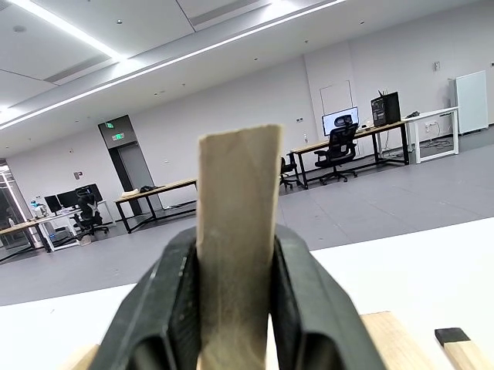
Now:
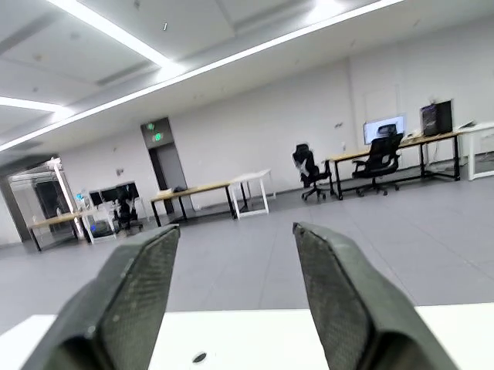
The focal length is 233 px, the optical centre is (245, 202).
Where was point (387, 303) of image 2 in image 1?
on the gripper
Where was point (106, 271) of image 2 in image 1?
on the gripper
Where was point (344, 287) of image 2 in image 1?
on the gripper
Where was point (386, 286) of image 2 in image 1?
on the gripper
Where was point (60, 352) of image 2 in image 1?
on the gripper
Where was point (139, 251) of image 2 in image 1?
on the gripper
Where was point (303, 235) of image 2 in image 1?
on the gripper
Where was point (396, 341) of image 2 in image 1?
on the gripper
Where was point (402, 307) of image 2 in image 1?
on the gripper
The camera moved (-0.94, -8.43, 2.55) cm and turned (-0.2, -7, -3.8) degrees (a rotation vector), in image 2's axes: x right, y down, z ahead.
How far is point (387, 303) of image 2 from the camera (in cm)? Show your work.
Match in image 1: it moves with the camera, so can't triangulate
Depth by eye ≈ 5.6 cm
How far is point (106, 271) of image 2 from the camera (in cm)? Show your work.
Match in image 1: it moves with the camera, so can't triangulate
Depth by eye ≈ 6.5 cm
